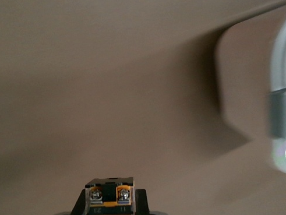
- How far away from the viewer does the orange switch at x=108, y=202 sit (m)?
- approximately 0.120 meters
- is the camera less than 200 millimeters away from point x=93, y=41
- no
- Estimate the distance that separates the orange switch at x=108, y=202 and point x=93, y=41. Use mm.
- approximately 258 millimeters
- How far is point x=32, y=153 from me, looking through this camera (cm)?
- approximately 33.8 centimeters
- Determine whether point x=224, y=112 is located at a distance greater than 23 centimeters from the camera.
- yes
